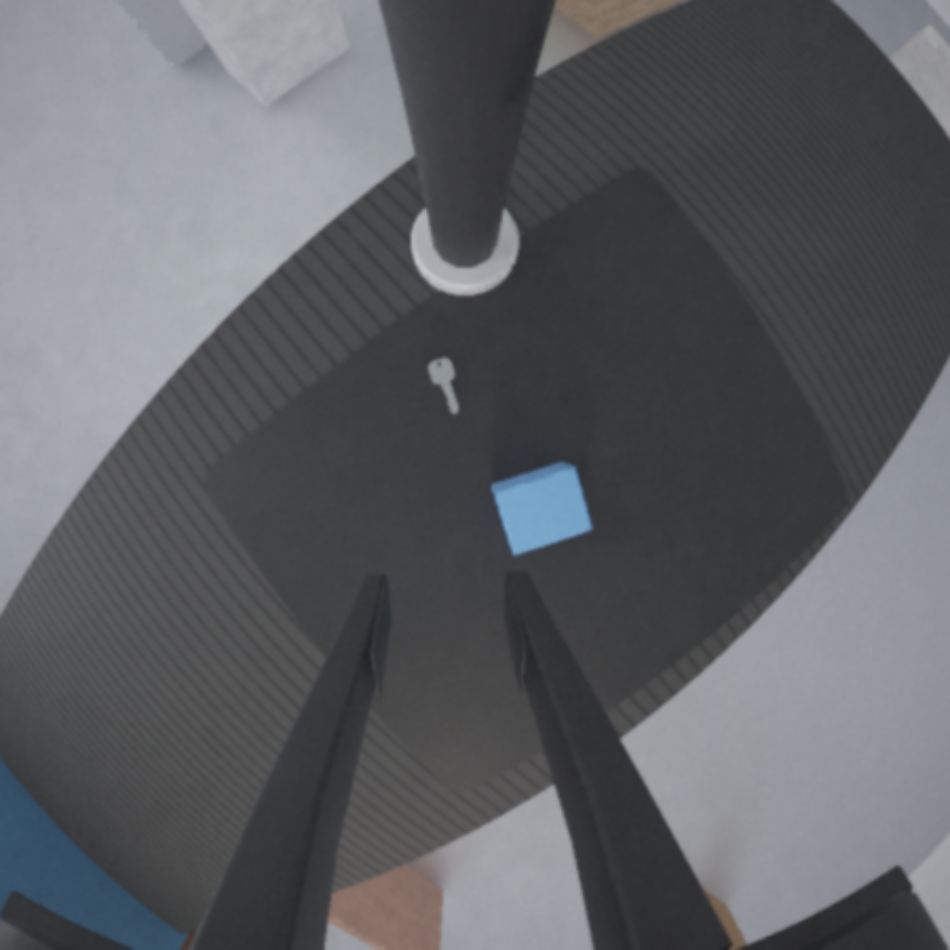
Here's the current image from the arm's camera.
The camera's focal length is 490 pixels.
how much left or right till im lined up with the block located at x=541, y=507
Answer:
right 2.8 inches
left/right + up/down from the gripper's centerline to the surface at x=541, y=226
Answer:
right 3.5 inches, up 5.8 inches
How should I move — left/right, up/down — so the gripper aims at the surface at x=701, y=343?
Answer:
right 9.3 inches, up 2.0 inches
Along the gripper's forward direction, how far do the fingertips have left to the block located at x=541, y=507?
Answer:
about 8.4 inches
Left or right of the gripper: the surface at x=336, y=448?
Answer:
left
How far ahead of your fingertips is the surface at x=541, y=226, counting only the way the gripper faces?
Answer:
about 12.8 inches
